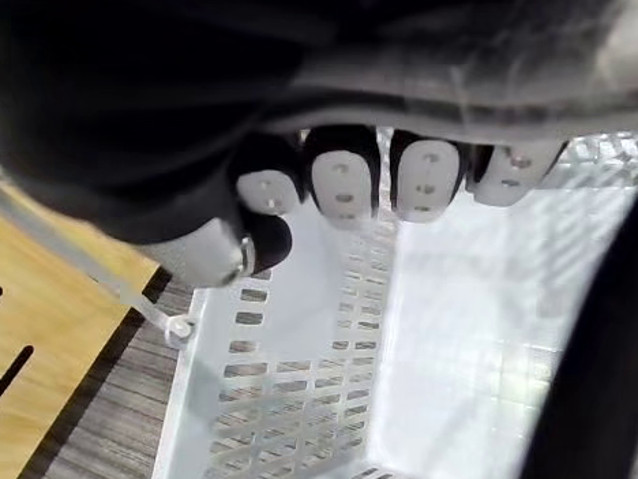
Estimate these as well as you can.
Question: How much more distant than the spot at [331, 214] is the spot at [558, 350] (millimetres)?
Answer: 169 mm

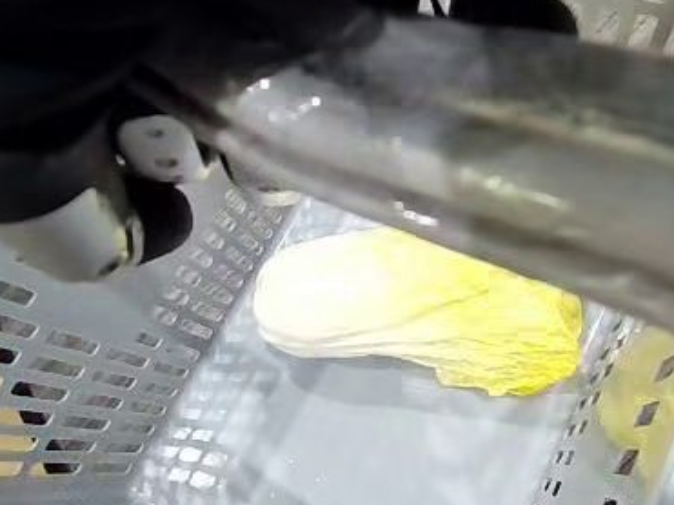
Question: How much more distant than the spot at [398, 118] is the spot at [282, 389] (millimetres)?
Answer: 283 mm

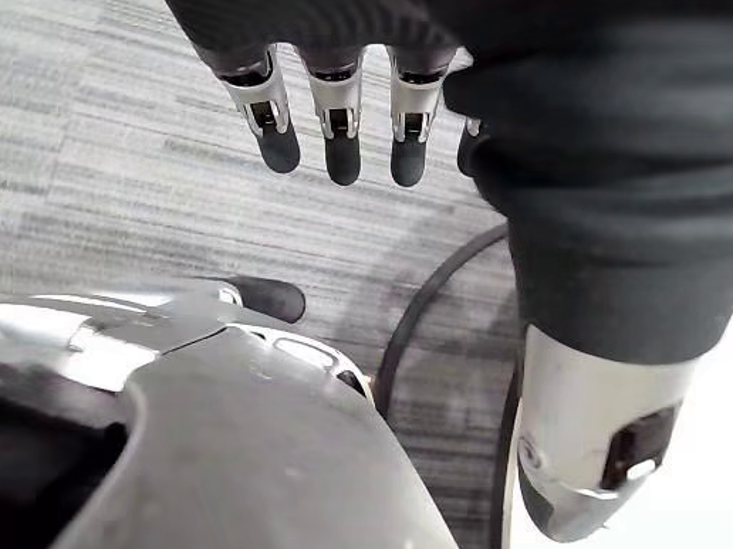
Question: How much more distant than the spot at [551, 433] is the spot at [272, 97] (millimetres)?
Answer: 73 mm

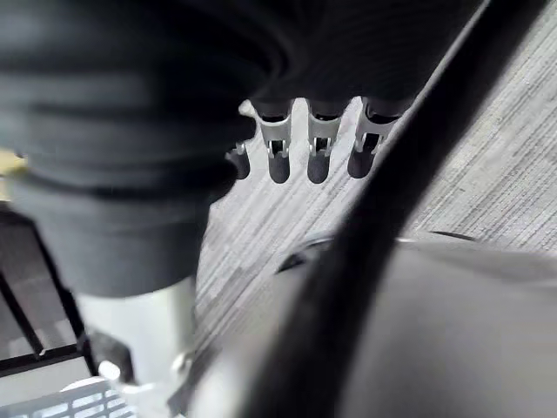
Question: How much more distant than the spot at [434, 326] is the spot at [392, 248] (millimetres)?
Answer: 30 mm

